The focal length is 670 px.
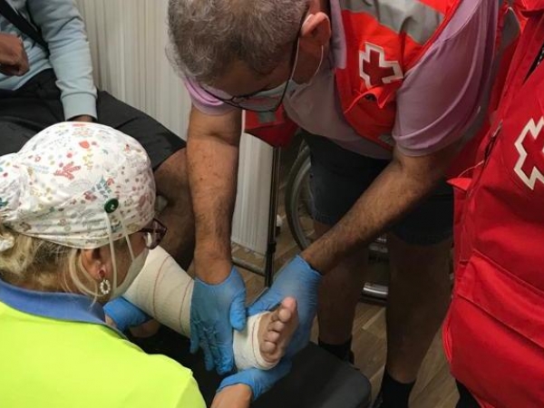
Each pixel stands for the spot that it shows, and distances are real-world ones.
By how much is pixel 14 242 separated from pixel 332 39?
22.3 inches

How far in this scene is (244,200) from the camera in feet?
6.81

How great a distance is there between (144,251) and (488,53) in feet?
2.02

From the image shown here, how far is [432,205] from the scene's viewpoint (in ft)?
4.35

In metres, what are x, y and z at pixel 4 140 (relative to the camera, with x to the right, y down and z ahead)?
(-0.63, -0.15, 1.56)

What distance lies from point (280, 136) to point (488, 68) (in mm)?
479

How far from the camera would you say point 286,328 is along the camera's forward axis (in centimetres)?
108

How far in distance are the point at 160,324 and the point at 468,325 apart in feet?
2.06

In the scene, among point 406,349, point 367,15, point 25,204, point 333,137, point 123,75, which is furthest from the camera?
point 123,75

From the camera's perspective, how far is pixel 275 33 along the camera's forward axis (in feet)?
3.04

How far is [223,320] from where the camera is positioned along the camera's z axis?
1178 millimetres

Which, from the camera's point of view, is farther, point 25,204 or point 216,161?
point 216,161

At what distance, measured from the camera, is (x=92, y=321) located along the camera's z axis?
33.2 inches

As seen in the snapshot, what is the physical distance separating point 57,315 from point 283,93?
1.67 feet

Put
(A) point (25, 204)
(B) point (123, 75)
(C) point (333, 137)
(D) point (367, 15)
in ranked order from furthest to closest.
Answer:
(B) point (123, 75) → (C) point (333, 137) → (D) point (367, 15) → (A) point (25, 204)

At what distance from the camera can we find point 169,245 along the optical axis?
1.62m

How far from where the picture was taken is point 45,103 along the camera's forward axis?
5.68 ft

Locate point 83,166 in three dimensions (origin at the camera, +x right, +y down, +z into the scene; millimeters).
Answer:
(-239, -48, 840)

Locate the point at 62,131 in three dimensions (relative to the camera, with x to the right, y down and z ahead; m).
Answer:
(-0.28, -0.10, 0.88)

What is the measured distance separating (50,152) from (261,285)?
4.46ft

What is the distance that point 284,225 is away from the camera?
7.75ft

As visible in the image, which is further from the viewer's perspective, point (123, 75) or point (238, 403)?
point (123, 75)

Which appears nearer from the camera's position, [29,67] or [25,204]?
[25,204]
